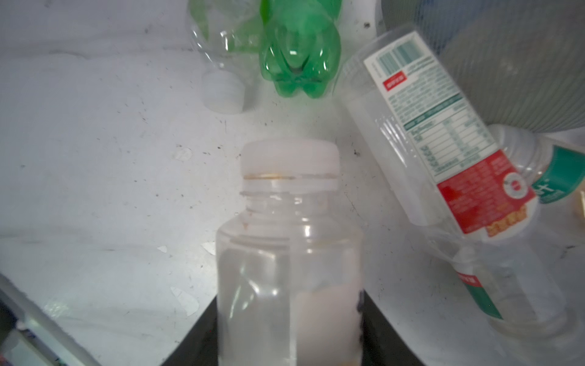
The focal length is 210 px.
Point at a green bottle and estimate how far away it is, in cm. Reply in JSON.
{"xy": [301, 43], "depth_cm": 13.9}
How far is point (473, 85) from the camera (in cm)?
13.4
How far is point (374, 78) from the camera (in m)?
0.122
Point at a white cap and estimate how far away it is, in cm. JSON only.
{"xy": [224, 88], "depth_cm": 15.2}
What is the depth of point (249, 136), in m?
0.188
